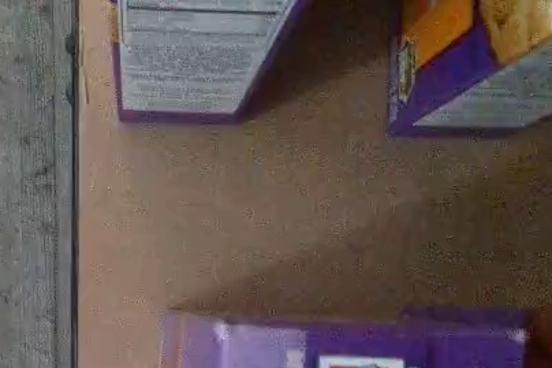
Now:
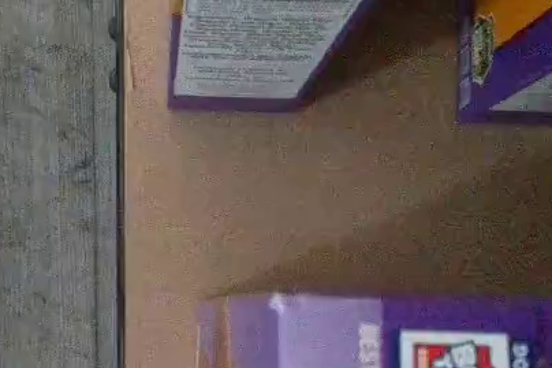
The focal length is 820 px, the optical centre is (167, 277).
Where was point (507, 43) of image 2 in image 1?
[424, 67]
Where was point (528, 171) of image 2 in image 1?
[450, 183]
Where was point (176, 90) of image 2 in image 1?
[125, 106]
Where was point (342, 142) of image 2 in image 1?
[280, 155]
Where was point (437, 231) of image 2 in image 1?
[367, 238]
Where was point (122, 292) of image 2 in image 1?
[76, 292]
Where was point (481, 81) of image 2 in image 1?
[405, 99]
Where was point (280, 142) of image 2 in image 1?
[223, 154]
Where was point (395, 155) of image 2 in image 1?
[329, 167]
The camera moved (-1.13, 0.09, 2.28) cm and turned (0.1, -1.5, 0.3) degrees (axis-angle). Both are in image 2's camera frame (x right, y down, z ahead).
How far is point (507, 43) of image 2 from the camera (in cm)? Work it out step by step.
In image 1: (424, 67)
Lens distortion: small
Without the rotation = (424, 67) rotated by (-0.1, 1.5, -0.3) degrees = (447, 65)
Shift in x = 447 - 507 = -60 px
Pixels from centre = 447 - 167 = 280 px
Depth = (focal length * move right - pixels from centre * move ahead) / shift = (820 * (-1.13) - 280 * 2.28) / (-60) = (-926.6 - 638.4) / (-60) = -1565 / (-60) = 26.1 cm
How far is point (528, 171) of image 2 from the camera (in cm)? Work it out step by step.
In image 1: (450, 183)
Lens distortion: small
Without the rotation = (450, 183) rotated by (-0.1, 1.5, -0.3) degrees = (474, 182)
Shift in x = 474 - 528 = -54 px
Pixels from centre = 474 - 167 = 307 px
Depth = (focal length * move right - pixels from centre * move ahead) / shift = (820 * (-1.13) - 307 * 2.28) / (-54) = (-926.6 - 699.96) / (-54) = -1626.56 / (-54) = 30.1 cm
